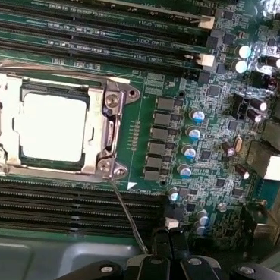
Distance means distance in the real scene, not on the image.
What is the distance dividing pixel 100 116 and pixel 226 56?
0.294 ft

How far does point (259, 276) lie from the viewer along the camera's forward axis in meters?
0.092

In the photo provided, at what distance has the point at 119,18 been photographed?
0.178 meters

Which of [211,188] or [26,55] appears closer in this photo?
[26,55]

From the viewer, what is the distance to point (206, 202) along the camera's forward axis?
22.8cm

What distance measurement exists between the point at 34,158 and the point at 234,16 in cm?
15.7

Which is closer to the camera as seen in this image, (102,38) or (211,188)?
(102,38)

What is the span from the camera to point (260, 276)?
9.2 centimetres

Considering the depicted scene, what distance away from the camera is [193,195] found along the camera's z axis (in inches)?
8.83

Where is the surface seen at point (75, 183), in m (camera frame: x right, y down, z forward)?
(-0.046, 0.031, 0.212)

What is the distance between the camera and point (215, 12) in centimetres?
18.1

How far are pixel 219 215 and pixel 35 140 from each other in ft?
0.487

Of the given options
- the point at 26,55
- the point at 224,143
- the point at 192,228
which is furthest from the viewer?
the point at 192,228

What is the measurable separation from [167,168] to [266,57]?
0.327 feet

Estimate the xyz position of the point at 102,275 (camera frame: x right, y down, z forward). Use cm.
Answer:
(-1.2, 4.3, 9.2)

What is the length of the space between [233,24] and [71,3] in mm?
98

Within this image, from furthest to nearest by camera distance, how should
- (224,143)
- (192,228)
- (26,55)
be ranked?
(192,228) > (224,143) > (26,55)

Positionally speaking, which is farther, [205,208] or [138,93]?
[205,208]

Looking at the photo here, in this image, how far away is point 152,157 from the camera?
20.4 centimetres

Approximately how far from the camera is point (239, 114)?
194 millimetres

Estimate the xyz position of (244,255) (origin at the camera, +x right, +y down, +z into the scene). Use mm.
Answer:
(86, 96, 242)

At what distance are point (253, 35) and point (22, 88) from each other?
14.8 cm

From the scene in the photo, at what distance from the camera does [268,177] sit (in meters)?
0.190
